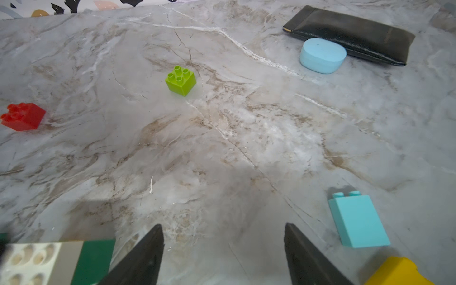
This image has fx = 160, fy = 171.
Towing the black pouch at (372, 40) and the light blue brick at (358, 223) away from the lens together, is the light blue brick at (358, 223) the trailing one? yes
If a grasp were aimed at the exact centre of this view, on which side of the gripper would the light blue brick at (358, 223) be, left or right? right
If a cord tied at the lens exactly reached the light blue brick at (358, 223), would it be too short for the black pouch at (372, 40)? yes
